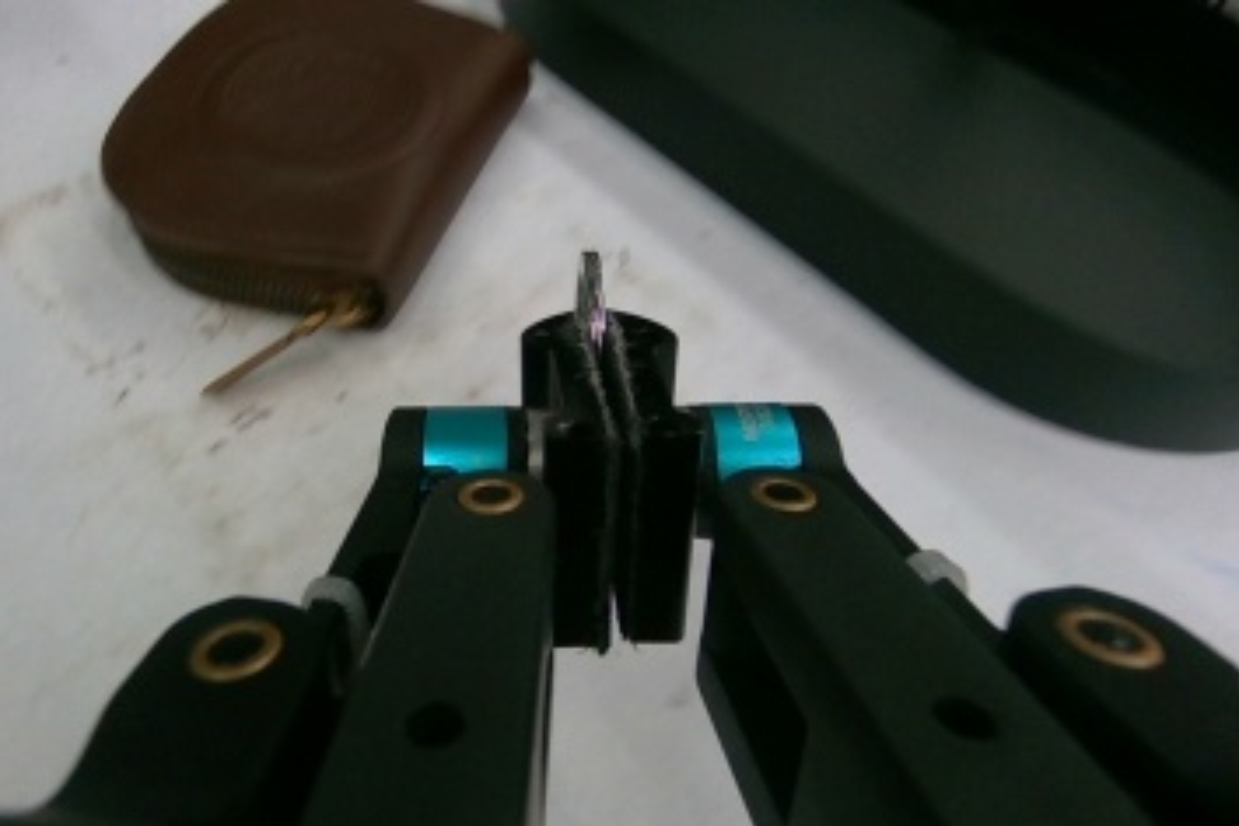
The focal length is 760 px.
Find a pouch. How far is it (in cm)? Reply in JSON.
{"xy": [316, 148], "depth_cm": 18.4}
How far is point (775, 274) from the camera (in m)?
0.204
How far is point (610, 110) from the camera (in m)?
0.232
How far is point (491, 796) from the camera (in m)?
0.046
